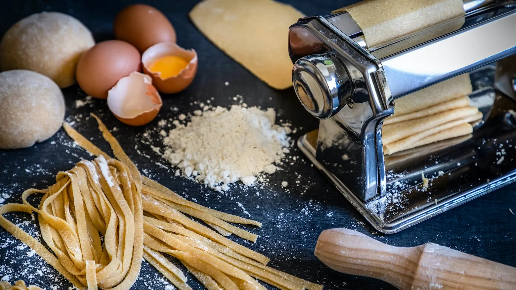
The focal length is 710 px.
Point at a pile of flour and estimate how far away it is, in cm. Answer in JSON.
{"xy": [227, 145], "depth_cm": 56.3}
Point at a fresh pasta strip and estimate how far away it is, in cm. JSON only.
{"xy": [202, 230], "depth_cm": 51.5}
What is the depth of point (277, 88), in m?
0.631
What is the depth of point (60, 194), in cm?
53.3
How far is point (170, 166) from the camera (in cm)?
56.6
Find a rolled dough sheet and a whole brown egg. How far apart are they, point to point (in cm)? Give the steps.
Rolled dough sheet: pixel (434, 134), depth ~ 55.8 cm
Whole brown egg: pixel (106, 66), depth ~ 59.3 cm
Difference across the image ~ 27.2 cm
Depth difference = 59.3 - 55.8 = 3.5 cm
Total distance = sqrt(difference across the image**2 + depth difference**2) = sqrt(27.2**2 + 3.5**2) = 27.4 cm
